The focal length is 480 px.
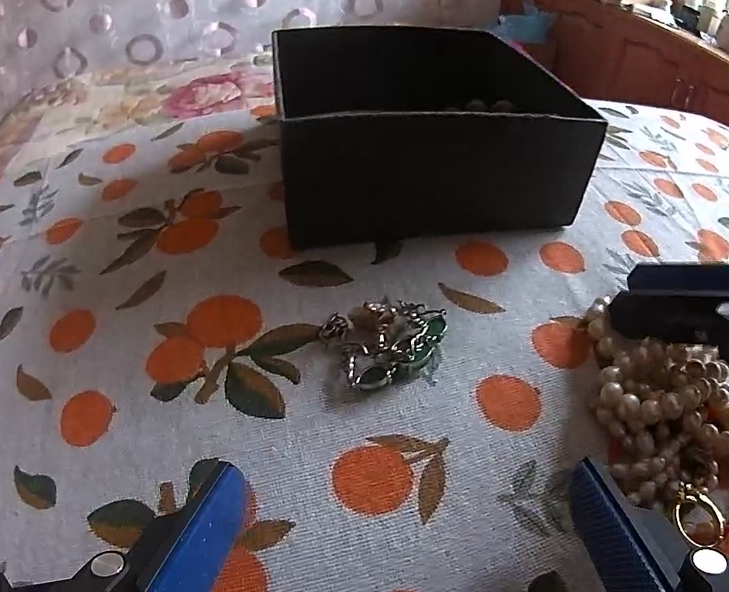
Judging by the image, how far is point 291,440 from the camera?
130 mm

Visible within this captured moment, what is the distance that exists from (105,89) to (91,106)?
0.352 ft

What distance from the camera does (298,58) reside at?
0.236m

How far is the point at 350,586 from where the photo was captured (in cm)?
10.1

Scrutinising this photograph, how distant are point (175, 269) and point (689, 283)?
192 millimetres

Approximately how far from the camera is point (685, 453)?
11.8 centimetres

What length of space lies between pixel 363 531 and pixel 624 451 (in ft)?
0.273

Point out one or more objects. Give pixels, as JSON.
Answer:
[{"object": "pearl necklace", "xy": [666, 409]}]

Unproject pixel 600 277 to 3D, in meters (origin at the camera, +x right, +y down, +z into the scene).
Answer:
(0.098, -0.009, 0.182)

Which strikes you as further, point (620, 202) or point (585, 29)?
point (585, 29)

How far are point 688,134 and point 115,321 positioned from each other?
41.6 centimetres

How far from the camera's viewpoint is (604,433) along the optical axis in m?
0.131

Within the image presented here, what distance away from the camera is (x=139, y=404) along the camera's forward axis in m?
0.136

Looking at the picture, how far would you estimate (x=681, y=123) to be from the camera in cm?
32.9

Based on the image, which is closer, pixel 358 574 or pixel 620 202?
pixel 358 574

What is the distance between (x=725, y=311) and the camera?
115mm

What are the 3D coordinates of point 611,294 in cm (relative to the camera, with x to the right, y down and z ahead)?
(9.9, -0.2, 17.5)
